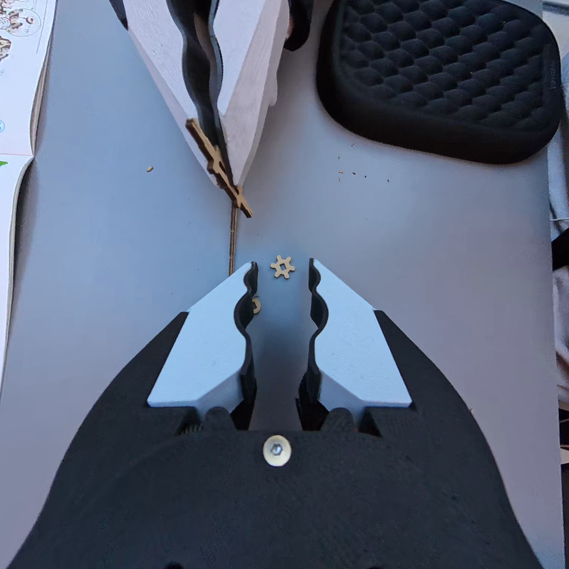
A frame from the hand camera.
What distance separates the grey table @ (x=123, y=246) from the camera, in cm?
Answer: 15.0 cm.
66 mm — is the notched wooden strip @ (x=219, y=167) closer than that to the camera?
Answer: no
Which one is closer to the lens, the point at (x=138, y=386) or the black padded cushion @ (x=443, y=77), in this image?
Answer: The point at (x=138, y=386) is nearer the lens.
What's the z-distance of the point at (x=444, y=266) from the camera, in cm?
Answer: About 16.9 cm from the camera.
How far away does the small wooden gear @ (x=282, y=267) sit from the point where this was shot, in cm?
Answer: The small wooden gear @ (x=282, y=267) sits about 15.9 cm away.
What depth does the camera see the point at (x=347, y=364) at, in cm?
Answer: About 7.3 cm.
